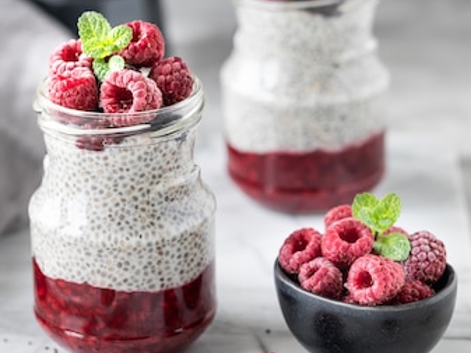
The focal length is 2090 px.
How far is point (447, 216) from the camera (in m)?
0.998
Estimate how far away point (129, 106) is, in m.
0.847
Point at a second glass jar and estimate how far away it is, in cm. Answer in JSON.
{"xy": [305, 94], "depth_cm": 98.7}
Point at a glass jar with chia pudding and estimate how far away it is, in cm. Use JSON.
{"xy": [122, 229], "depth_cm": 85.8}
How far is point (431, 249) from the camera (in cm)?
85.2
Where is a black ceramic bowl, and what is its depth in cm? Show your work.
Position in the image: (366, 327)
Edge pixels: (287, 324), (445, 329)
Apparent size = √((445 − 287)² + (329 − 324)²) = 158 px
True size ≈ 6.4 cm
Distance from the camera = focal length × true size / apparent size = 2090 × 6.4 / 158 = 84.7 cm
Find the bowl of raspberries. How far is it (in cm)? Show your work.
Position in the image: (365, 288)
Edge pixels: (285, 239), (442, 335)
Apparent size = √((442 − 285)² + (335 − 239)²) = 184 px
True size ≈ 7.4 cm
Distance from the camera = focal length × true size / apparent size = 2090 × 7.4 / 184 = 84.1 cm
